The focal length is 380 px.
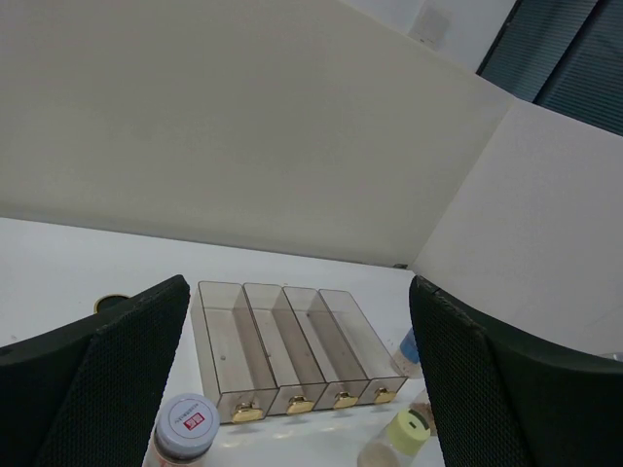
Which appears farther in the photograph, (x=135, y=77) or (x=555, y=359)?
(x=135, y=77)

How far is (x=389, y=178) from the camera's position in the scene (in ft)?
3.173

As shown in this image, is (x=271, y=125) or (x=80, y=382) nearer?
(x=80, y=382)

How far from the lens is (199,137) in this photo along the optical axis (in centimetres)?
73.1

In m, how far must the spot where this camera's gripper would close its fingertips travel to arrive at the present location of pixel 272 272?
0.711

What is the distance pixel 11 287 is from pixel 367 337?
0.613 meters

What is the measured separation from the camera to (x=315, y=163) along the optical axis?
862 millimetres

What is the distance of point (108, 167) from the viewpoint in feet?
2.306

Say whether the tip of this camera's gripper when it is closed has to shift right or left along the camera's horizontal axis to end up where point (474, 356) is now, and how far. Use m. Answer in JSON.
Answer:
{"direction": "right", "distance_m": 0.043}

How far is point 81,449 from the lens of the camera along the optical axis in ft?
0.268

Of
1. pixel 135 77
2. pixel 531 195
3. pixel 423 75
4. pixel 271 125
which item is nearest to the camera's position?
pixel 135 77

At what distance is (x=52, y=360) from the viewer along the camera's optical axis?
7.2 cm

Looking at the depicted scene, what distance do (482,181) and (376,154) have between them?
33.9cm

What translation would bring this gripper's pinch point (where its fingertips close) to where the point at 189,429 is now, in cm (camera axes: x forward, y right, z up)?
(22.6, -11.5, -17.4)

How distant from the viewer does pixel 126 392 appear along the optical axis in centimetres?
10.0

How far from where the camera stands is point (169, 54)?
2.071 ft

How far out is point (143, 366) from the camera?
10.9cm

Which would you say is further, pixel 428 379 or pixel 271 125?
pixel 271 125

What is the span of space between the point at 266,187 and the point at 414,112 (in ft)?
1.246

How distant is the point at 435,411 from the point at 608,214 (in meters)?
0.883

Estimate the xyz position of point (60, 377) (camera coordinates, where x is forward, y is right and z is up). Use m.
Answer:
(0.074, -0.049, -0.028)

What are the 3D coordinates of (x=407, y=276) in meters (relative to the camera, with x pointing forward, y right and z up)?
(1.126, 0.282, -0.117)

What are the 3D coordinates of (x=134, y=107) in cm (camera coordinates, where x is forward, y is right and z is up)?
(65.9, -30.7, 22.5)

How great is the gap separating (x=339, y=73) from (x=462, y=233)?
57.6cm

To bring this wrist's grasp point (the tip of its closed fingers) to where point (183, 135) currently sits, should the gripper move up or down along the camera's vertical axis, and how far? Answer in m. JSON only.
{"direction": "up", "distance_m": 0.208}

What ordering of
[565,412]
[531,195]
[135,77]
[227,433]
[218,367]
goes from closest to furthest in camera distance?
[565,412], [227,433], [218,367], [135,77], [531,195]

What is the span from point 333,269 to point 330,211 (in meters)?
0.147
